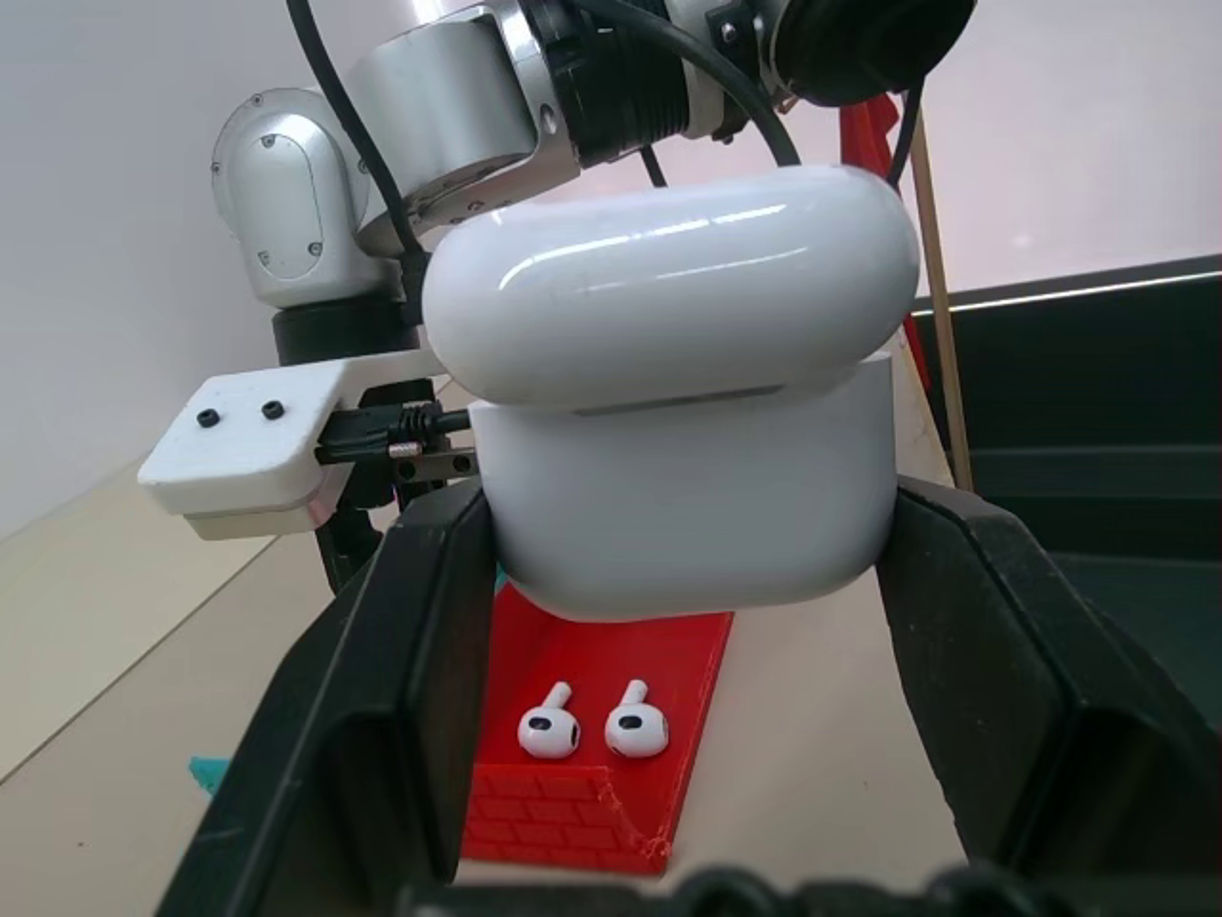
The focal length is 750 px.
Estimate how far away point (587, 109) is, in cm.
23.5
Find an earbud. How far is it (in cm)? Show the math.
Pixel: (638, 734)
Edge pixels: (608, 719), (665, 719)
Size in the image = 665 - 608 = 57 px
Actual size ≈ 1.6 cm
Distance from the camera = focal length × actual size / size in the image = 750 × 1.6 / 57 = 21.1 cm
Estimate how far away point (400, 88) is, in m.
0.220
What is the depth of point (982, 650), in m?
0.068
